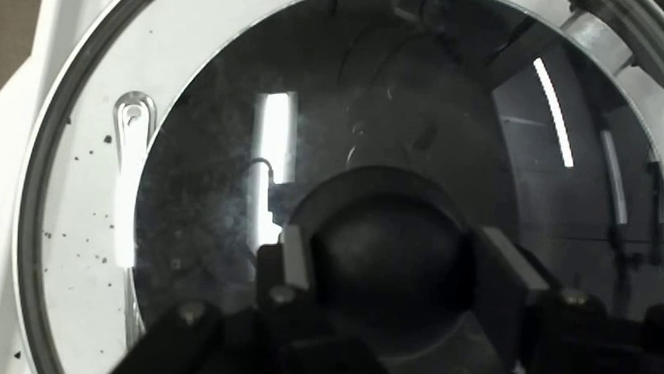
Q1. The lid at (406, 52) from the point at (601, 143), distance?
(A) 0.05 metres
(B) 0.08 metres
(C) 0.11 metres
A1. B

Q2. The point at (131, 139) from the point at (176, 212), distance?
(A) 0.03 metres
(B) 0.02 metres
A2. A

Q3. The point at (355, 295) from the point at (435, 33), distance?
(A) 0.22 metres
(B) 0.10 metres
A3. B

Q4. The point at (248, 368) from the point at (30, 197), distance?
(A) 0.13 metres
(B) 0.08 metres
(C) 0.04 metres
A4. A

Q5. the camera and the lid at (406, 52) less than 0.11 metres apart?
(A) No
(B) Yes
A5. A

